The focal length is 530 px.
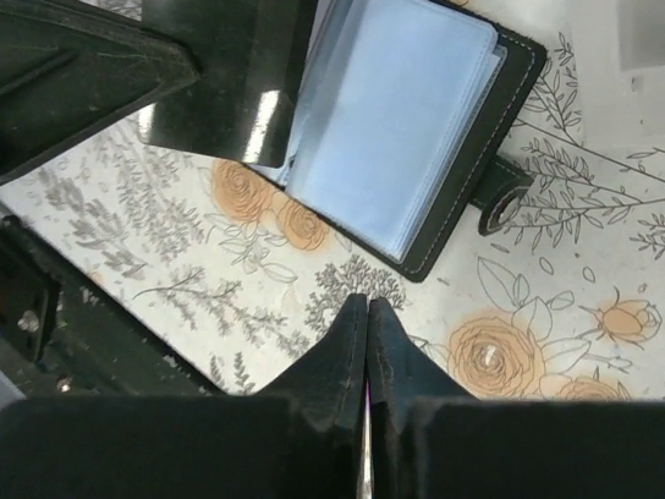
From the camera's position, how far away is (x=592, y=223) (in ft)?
0.608

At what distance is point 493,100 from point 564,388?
0.376ft

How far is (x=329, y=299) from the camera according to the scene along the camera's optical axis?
0.827 ft

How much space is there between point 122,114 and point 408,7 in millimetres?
110

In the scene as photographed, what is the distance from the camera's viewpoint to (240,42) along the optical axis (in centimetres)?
17.6

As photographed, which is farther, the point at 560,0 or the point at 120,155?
the point at 120,155

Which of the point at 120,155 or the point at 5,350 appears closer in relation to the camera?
the point at 120,155

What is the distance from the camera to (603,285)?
0.187 meters

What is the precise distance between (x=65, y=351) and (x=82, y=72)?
25.9 cm

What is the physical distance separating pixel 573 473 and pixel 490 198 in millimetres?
181

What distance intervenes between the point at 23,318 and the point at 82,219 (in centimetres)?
9.5

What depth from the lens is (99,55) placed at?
0.170 m

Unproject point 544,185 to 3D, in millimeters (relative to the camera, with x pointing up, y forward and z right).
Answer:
(24, 192, 80)

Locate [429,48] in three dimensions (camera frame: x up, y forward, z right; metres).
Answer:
(0.076, 0.197, 0.037)

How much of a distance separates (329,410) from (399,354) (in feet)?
0.096

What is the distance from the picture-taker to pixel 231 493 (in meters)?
0.031

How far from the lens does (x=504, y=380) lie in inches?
8.43

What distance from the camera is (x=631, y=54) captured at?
16.9cm

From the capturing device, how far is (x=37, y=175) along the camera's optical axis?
0.356 m

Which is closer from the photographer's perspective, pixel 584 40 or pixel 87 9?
pixel 584 40

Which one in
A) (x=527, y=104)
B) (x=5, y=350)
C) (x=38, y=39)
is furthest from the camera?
(x=5, y=350)

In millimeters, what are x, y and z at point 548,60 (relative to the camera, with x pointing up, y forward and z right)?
(68, 183, 78)

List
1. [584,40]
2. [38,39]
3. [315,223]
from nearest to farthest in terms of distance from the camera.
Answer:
1. [584,40]
2. [38,39]
3. [315,223]
